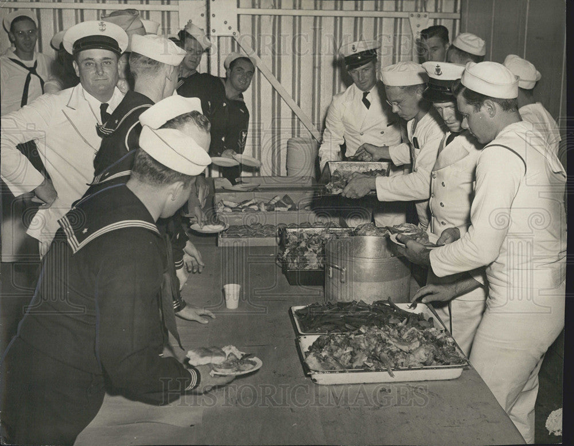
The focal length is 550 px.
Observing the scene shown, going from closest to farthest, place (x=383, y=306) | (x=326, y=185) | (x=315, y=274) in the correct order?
1. (x=383, y=306)
2. (x=315, y=274)
3. (x=326, y=185)

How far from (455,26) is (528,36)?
1.75 metres

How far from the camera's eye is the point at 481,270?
272 cm

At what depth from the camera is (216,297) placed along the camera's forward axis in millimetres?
2672

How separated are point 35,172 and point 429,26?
443 centimetres

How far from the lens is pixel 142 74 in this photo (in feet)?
8.65

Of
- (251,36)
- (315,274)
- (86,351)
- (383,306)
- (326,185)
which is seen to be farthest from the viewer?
(251,36)

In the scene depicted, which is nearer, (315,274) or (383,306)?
(383,306)

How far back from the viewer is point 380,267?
244 cm

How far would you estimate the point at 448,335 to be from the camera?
6.92 ft

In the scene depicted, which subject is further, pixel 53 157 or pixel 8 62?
pixel 8 62

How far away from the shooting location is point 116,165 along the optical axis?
2.39 meters

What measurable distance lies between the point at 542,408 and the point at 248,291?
7.44 feet

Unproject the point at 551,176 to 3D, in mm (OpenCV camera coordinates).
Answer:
(1105, -196, 2312)

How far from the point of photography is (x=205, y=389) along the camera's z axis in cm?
192

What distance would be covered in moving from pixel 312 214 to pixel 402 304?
5.81ft

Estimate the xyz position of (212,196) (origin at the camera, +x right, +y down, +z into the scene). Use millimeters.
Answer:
(-587, -209, 4332)

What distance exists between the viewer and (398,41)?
5.74 m

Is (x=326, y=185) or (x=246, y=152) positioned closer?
(x=326, y=185)

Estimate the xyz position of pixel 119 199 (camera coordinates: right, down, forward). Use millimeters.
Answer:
(-606, -86, 2004)

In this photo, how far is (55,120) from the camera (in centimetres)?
262

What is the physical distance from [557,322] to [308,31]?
4.11 m

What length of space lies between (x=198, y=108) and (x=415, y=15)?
4055 mm
